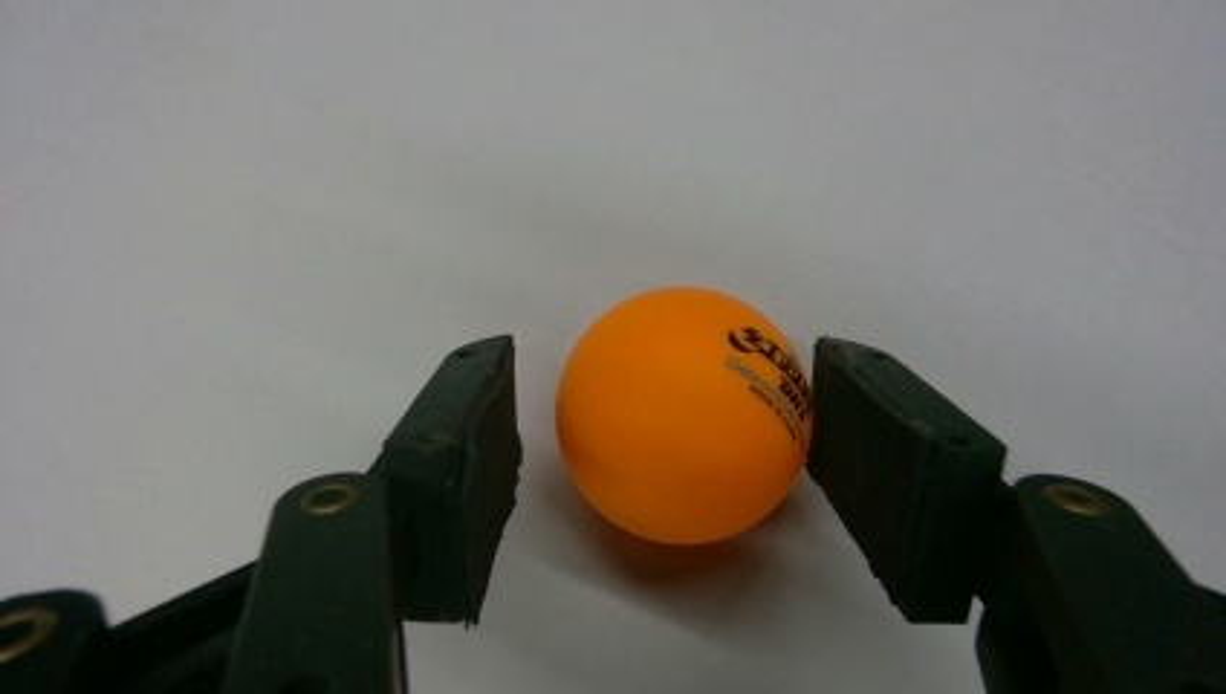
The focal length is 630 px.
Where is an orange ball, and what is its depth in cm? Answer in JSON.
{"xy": [683, 388], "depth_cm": 7.8}
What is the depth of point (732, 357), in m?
0.080
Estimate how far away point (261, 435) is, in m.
0.117
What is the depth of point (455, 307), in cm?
12.9
